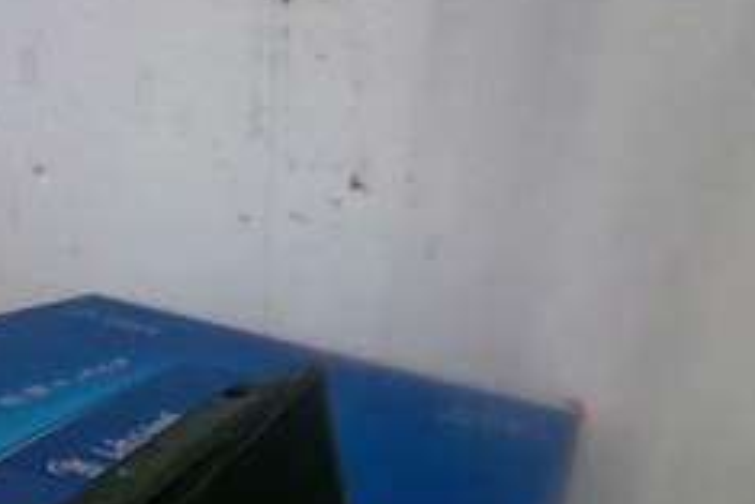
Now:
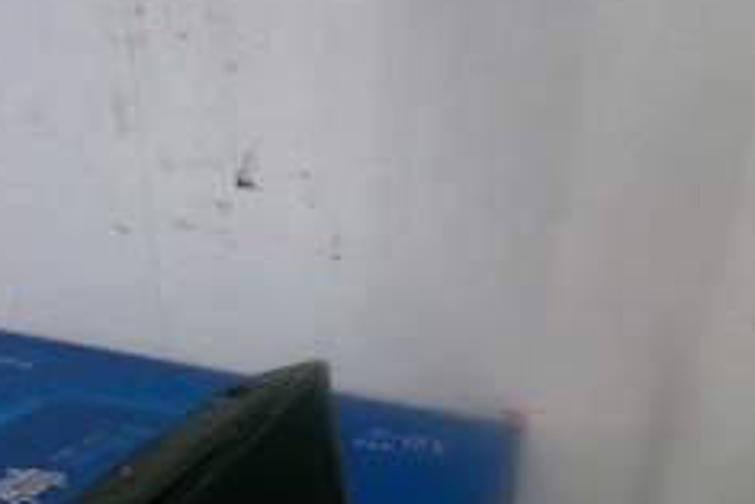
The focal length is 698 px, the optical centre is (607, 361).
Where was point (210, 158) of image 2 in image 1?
[329, 162]
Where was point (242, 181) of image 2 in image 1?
[355, 183]
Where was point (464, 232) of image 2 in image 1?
[547, 240]
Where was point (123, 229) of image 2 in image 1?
[244, 218]
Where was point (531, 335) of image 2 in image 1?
[598, 333]
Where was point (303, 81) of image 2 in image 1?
[420, 101]
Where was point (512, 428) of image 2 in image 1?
[572, 416]
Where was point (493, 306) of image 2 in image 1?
[566, 306]
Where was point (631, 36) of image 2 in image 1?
[708, 82]
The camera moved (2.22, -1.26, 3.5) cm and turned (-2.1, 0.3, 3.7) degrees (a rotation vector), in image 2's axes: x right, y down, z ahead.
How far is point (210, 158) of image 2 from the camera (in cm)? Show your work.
In image 1: (329, 162)
Lens distortion: small
Corrected for the turn = (329, 162) rotated by (2.1, -0.3, -3.7) degrees = (308, 152)
Shift in x = 308 - 210 = 98 px
Pixels from centre = 308 - 607 = -299 px
Depth = (focal length · move right - pixels from centre · move ahead) / shift = (698 · 2.22 - (-299) · 3.5) / 98 = (1549.56 - (-1046.5)) / 98 = 2596.06 / 98 = 26.5 cm
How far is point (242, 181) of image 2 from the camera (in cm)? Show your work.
In image 1: (355, 183)
Lens distortion: small
Corrected for the turn = (355, 183) rotated by (2.1, -0.3, -3.7) degrees = (336, 172)
Shift in x = 336 - 242 = 94 px
Pixels from centre = 336 - 607 = -271 px
Depth = (focal length · move right - pixels from centre · move ahead) / shift = (698 · 2.22 - (-271) · 3.5) / 94 = (1549.56 - (-948.5)) / 94 = 2498.06 / 94 = 26.6 cm
